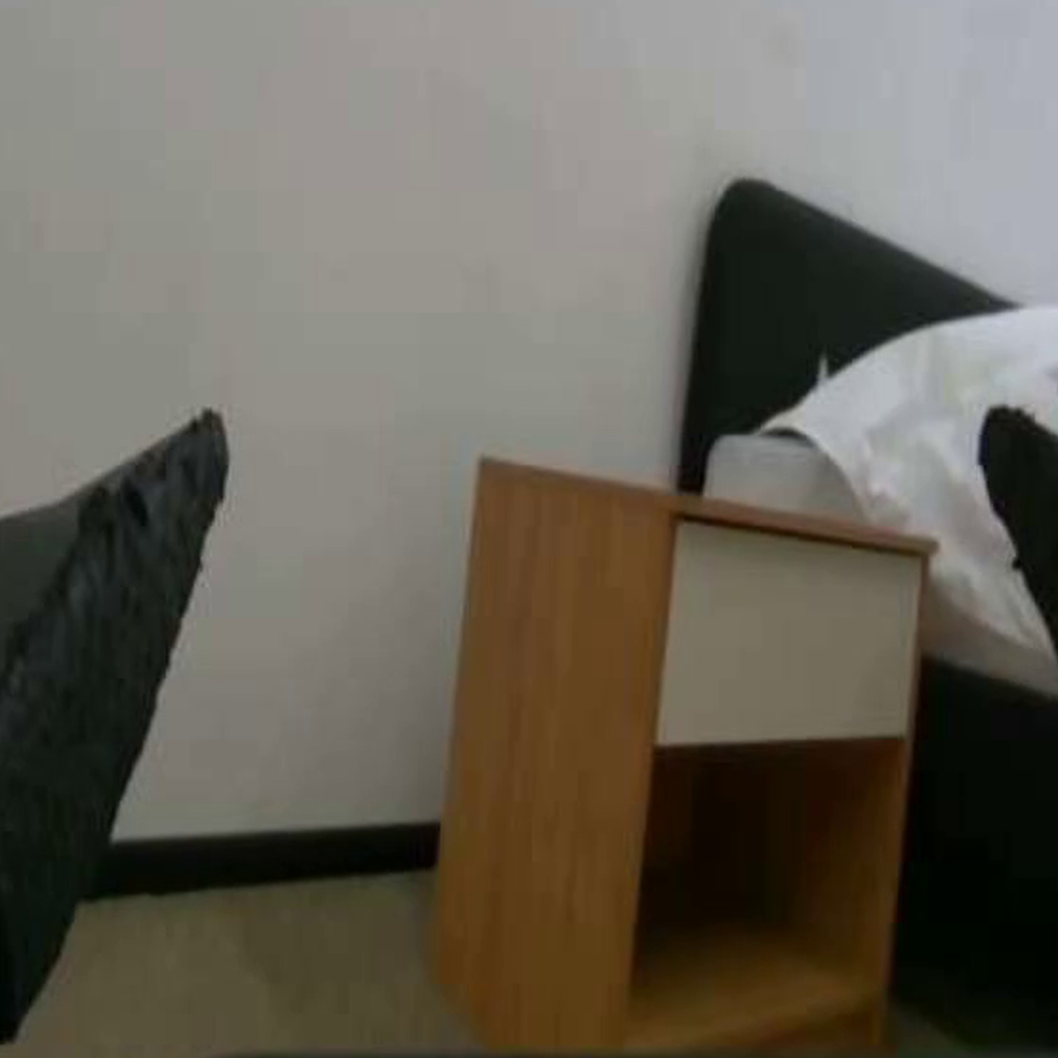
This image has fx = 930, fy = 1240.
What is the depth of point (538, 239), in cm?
131.7
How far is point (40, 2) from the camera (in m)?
0.99
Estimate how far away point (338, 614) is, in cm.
119.0
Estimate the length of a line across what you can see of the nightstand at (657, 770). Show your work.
Physical size ≈ 48.6 cm
Edges: (452, 750), (905, 795)
Size in pixels = sqrt((905 - 452)^2 + (795 - 750)^2) = 455 px
